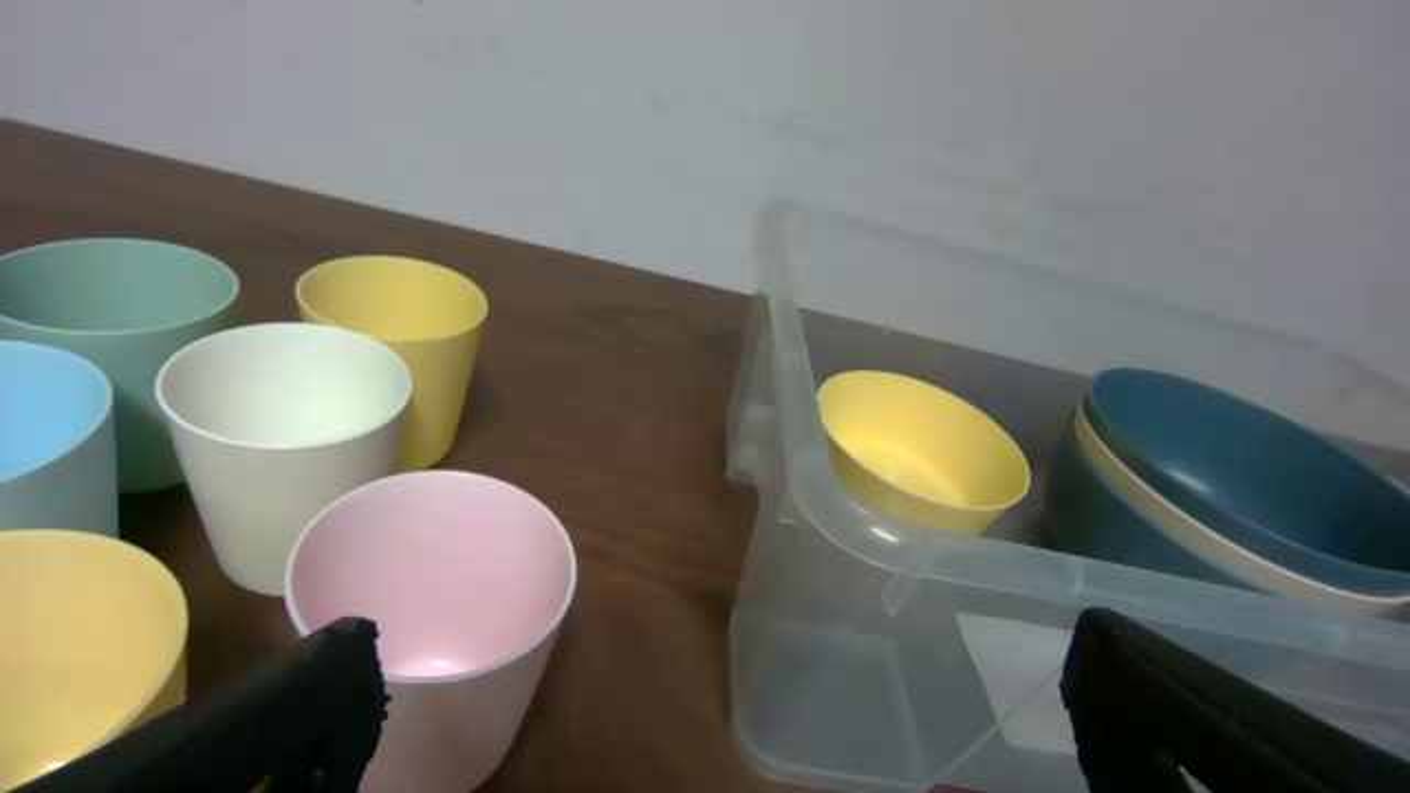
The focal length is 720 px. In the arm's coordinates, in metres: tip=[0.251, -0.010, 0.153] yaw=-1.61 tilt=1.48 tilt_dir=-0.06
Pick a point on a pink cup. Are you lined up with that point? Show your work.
Pink cup: pixel (432, 553)
Going straight down, the gripper lands: below the picture
Error right in the picture ≈ -0.063 m
Error up in the picture ≈ 0.112 m
Picture right, in the arm's axes = (cos(yaw), sin(yaw)) = (cos(-1.61), sin(-1.61)) = (-0.039, -0.999)
Picture up, in the arm's axes = (-sin(yaw), cos(yaw)) = (0.999, -0.039)
Move = error right × picture right + error up × picture up = -0.063 × (-0.039, -0.999) + 0.112 × (0.999, -0.039) = (0.114, 0.059) m
Target = tip + move = (0.251, -0.010) + (0.114, 0.059) = (0.365, 0.049) m
Distance to move = √(0.114² + 0.059²) = 0.128 m
Lined up (within 0.02 m)? 0.128 ≥ 0.02, so no
